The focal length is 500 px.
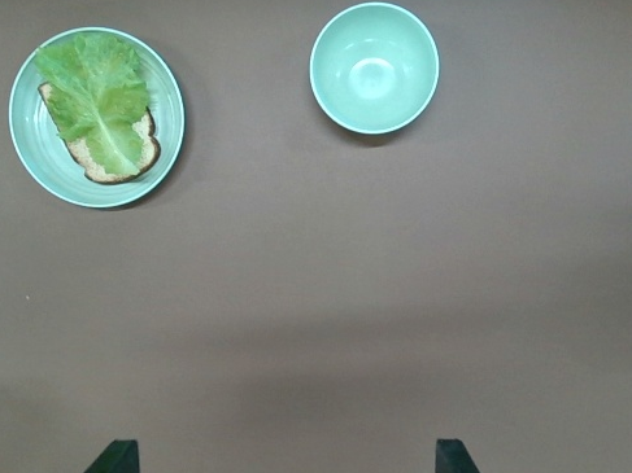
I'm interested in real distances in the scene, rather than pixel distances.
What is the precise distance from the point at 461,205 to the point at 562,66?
7.61 inches

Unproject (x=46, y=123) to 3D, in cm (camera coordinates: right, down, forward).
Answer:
(-31.1, -12.9, 58.4)

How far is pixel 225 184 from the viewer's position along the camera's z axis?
1.952 ft

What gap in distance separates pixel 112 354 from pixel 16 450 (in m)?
0.18

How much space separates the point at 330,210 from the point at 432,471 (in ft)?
1.13

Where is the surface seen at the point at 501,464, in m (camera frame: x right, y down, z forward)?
(0.228, 0.281, 0.600)

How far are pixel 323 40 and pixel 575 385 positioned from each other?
495 millimetres

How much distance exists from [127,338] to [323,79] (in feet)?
1.25

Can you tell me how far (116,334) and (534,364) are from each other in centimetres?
50.7

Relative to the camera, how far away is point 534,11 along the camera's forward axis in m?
0.57

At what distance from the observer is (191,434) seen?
2.002 feet

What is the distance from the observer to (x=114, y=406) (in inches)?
24.09

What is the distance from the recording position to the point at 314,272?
1.955ft

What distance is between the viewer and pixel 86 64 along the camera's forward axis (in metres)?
0.56

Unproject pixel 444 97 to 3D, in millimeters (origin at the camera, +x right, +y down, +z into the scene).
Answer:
(147, -159, 582)

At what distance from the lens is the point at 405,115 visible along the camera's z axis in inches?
21.54

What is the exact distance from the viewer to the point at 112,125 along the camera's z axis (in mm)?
561

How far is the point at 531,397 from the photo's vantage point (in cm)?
59.5
